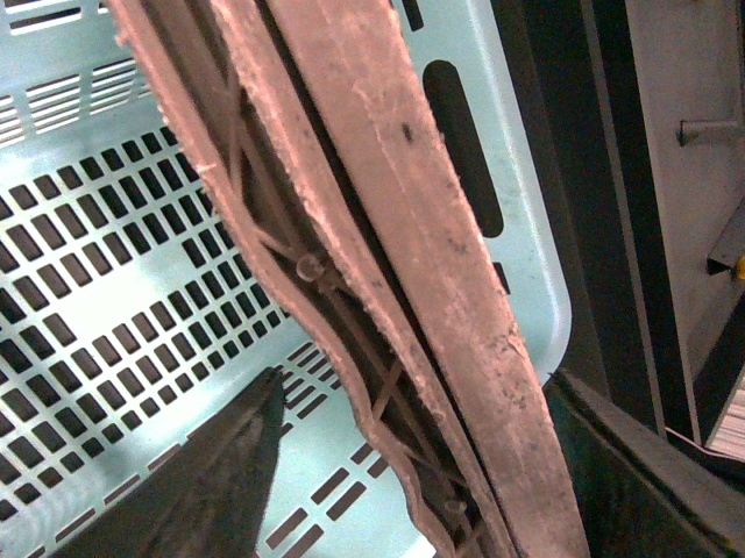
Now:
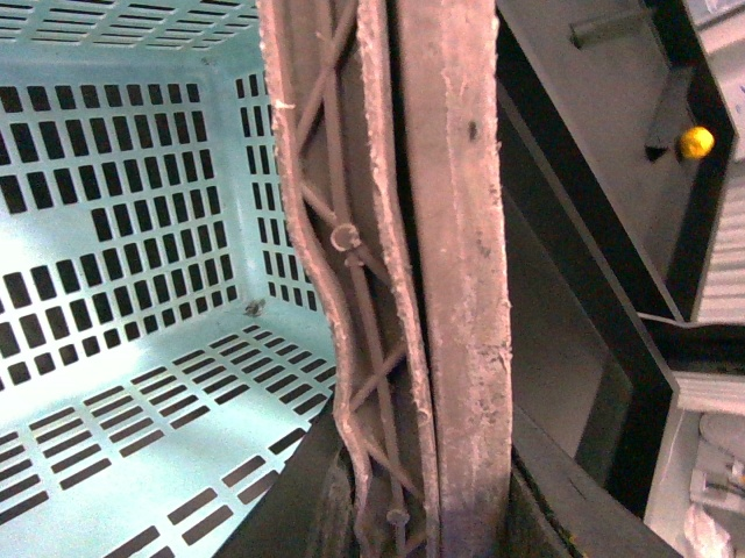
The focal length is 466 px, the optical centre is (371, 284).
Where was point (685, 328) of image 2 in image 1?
[701, 452]
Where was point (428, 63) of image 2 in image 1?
moved
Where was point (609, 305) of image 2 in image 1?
[643, 410]
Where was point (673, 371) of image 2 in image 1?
hidden
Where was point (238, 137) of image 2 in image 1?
hidden
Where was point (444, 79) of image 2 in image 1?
moved
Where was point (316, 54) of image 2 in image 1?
moved
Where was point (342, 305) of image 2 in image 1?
moved
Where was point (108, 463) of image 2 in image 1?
hidden
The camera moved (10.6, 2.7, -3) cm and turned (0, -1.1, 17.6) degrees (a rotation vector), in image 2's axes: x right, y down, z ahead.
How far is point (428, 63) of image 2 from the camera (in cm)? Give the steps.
Same point in image 1: it moved, so can't triangulate
Estimated depth ≈ 6.6 cm
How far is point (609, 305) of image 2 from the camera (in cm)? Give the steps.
Same point in image 1: (643, 410)
Lens distortion: small
Corrected for the turn = (643, 410) rotated by (0, 1.1, -17.6) degrees = (681, 321)
Parallax in x = 681 - 609 = 72 px
Pixels from centre = 681 - 371 = 310 px
Depth = (focal length × move right - pixels from centre × move ahead) / parallax = (466 × 10.6 - 310 × (-3)) / 72 = (4939.6 - (-930)) / 72 = 5869.6 / 72 = 81.5 cm
